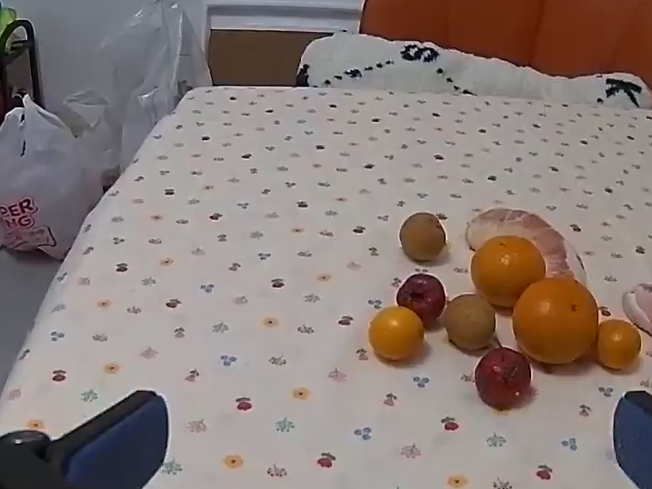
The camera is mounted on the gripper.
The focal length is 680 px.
**Question:** depth from camera for the red fruit at pixel (x=504, y=374)
I need it in inches.
**Answer:** 11.4

**Question:** Determine the physical width of the red fruit at pixel (x=504, y=374). I need it in inches.
**Answer:** 1.0

**Question:** Please report the distance between the lens and the brown fruit at pixel (x=469, y=316). I need it in inches.
**Answer:** 12.5

